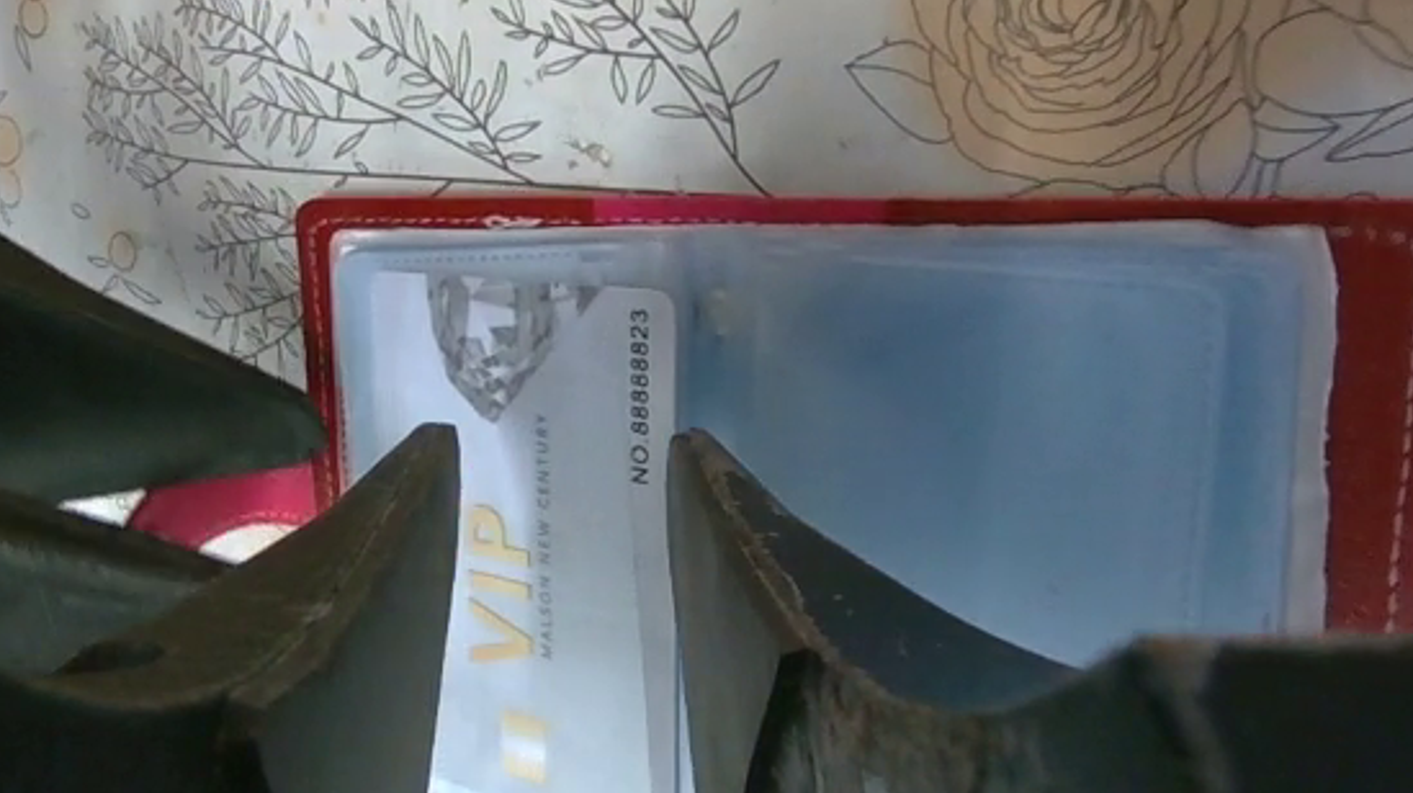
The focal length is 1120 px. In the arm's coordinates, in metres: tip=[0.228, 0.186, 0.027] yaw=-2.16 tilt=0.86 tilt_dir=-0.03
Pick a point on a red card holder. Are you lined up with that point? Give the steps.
Red card holder: at (1393, 238)
Where the gripper would land if lowered straight down: (598, 435)
Offset right in the image ≈ 0.090 m
Offset up in the image ≈ 0.031 m
Image right, in the arm's axes = (cos(yaw), sin(yaw)) = (cos(-2.16), sin(-2.16)) = (-0.556, -0.831)
Image up, in the arm's axes = (-sin(yaw), cos(yaw)) = (0.831, -0.556)
Move = offset right × image right + offset up × image up = 0.090 × (-0.556, -0.831) + 0.031 × (0.831, -0.556) = (-0.024, -0.092) m
Target = tip + move = (0.228, 0.186) + (-0.024, -0.092) = (0.204, 0.094) m
Length of the move = √((-0.024)² + (-0.092)²) = 0.095 m
Lined up (within 0.02 m)? 0.095 ≥ 0.02, so no
